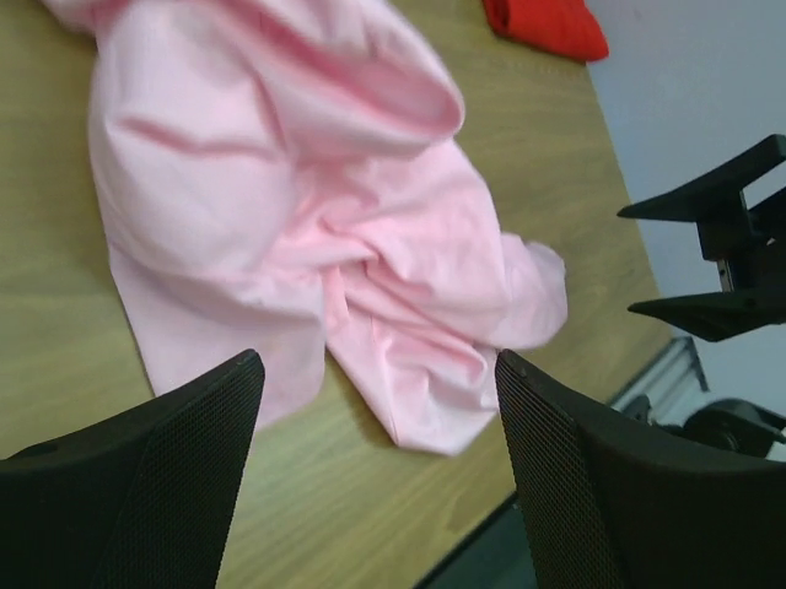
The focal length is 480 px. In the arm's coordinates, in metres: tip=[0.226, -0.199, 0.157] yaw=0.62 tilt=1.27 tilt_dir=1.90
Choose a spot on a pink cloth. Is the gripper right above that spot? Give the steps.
Pink cloth: pixel (296, 207)
Spot straight below the gripper: (200, 394)
Gap right in the picture ≈ 0.032 m
Gap up in the picture ≈ 0.106 m
Picture right, in the arm's axes = (cos(yaw), sin(yaw)) = (cos(0.62), sin(0.62)) = (0.814, 0.581)
Picture up, in the arm's axes = (-sin(yaw), cos(yaw)) = (-0.581, 0.814)
Move = gap right × picture right + gap up × picture up = 0.032 × (0.814, 0.581) + 0.106 × (-0.581, 0.814) = (-0.036, 0.105) m
Goal = tip + move = (0.226, -0.199) + (-0.036, 0.105) = (0.190, -0.094) m
Length of the move = √((-0.036)² + 0.105²) = 0.111 m
Lined up (within 0.02 m)? 0.111 ≥ 0.02, so no
